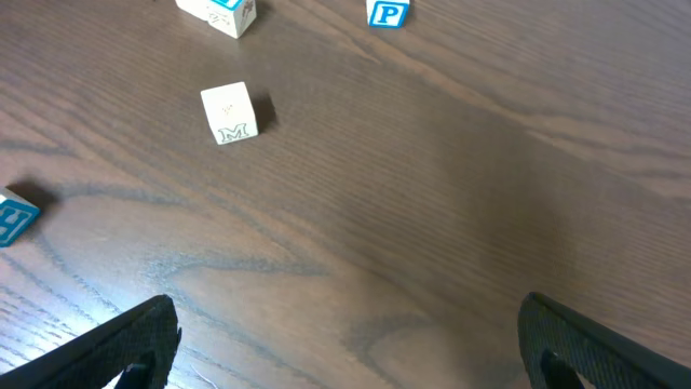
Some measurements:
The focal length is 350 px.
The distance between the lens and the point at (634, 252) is 28.4 cm.
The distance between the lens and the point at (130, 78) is 26.4 cm.
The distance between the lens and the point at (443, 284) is 25.3 cm.
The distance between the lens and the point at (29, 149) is 23.9 cm.
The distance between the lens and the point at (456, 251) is 26.2 cm.
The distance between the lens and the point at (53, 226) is 22.7 cm.
